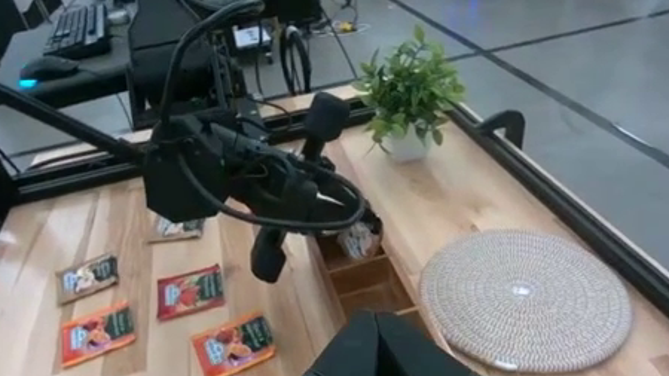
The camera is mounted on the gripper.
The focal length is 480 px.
lateral correction for the round white woven disc: Right by 18.4 cm.
